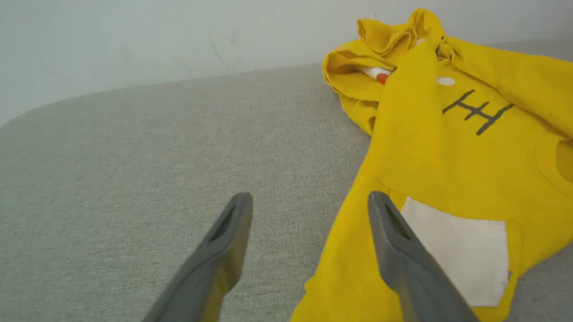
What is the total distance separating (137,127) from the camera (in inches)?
12.15

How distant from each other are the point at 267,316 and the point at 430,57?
0.251 metres

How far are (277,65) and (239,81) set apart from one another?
0.168 meters

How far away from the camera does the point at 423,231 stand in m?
0.161

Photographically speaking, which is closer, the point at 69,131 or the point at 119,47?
the point at 69,131

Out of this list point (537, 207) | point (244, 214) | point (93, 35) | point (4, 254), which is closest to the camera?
point (244, 214)

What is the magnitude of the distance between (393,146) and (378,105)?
4.5cm

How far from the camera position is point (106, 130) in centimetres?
31.6

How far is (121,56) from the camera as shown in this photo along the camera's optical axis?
0.485 meters

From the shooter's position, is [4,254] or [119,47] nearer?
[4,254]

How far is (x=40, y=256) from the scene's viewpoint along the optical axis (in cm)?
21.4

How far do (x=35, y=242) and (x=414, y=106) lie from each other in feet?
0.961

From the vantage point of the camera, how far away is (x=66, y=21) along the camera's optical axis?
1.451ft

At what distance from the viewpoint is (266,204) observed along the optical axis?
0.206 m

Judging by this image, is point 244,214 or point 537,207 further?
point 537,207

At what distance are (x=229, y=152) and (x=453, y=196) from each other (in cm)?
17.3

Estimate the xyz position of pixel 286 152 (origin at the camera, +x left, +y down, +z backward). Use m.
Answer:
(0.000, -0.007, -0.241)

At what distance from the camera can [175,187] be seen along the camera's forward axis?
9.24 inches

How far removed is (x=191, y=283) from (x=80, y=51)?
53.7cm

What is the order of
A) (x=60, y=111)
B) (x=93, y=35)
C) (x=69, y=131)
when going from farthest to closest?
(x=93, y=35)
(x=60, y=111)
(x=69, y=131)

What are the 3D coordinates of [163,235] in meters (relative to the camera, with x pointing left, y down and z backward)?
(0.081, 0.050, -0.206)

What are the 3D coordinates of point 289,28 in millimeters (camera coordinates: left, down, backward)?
(-4, -205, -457)

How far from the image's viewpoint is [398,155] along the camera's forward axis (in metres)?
0.193
